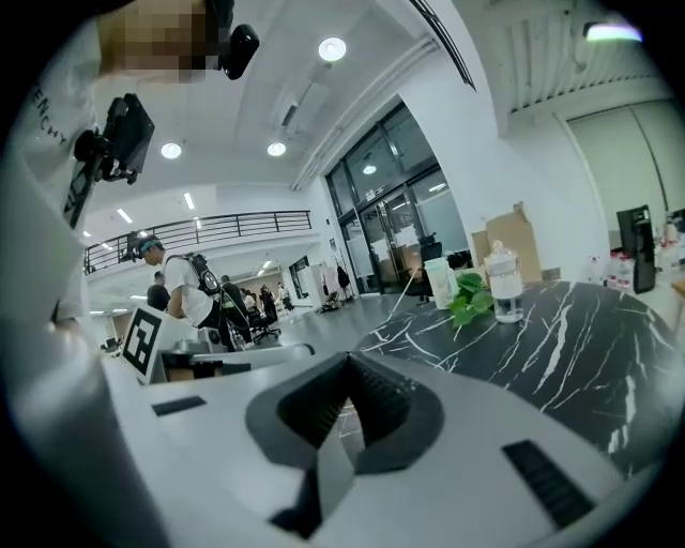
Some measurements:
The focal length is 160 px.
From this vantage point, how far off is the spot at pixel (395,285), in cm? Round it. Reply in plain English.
About 415 centimetres.

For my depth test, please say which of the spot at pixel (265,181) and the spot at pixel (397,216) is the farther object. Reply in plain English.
The spot at pixel (265,181) is the more distant one.

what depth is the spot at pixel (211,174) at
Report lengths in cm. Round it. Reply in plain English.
Roughly 358 centimetres from the viewpoint.

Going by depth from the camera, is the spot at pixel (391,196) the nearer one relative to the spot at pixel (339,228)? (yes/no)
yes

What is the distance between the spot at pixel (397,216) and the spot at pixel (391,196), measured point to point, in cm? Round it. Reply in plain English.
Looks like 53 centimetres.

